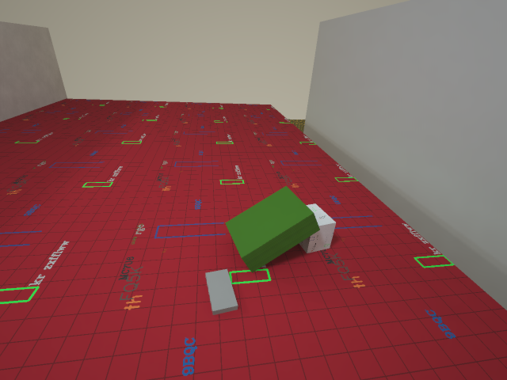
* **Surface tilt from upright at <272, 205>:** 62 deg
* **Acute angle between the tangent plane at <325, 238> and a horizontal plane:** 90 deg
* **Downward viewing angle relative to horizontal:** 28 deg
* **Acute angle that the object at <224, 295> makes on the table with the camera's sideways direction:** 73 deg
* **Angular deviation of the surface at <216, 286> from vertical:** 90 deg
